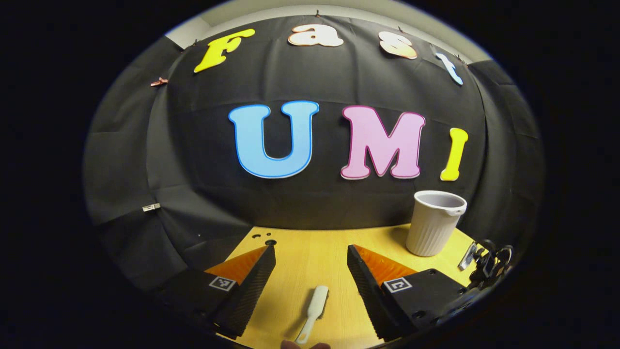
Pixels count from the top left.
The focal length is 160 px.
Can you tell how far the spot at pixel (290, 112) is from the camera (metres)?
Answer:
0.448 metres
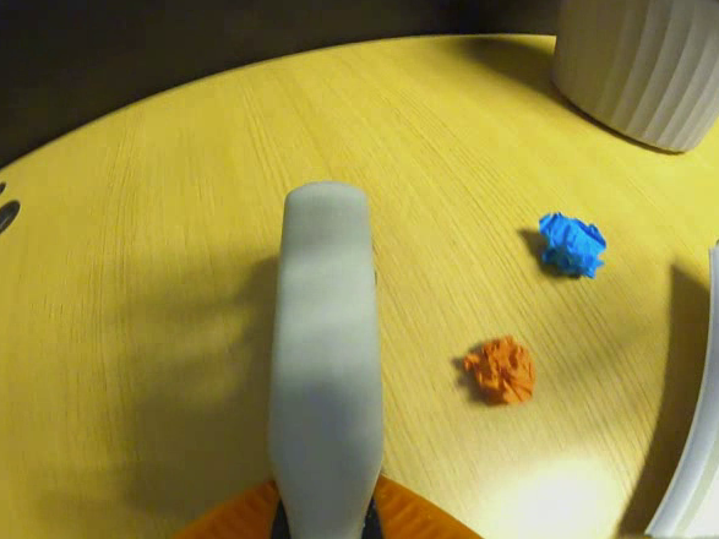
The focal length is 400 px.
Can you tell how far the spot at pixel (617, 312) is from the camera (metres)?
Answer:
0.187 metres
